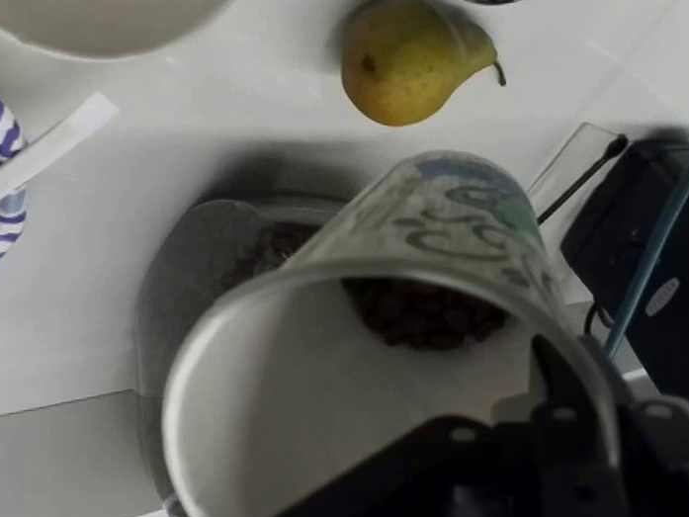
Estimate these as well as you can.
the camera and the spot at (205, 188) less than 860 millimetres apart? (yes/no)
yes
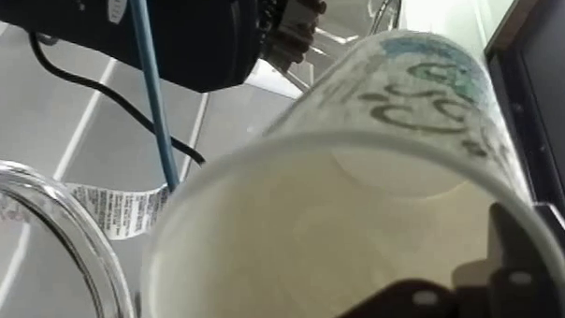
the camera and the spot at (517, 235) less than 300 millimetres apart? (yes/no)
yes
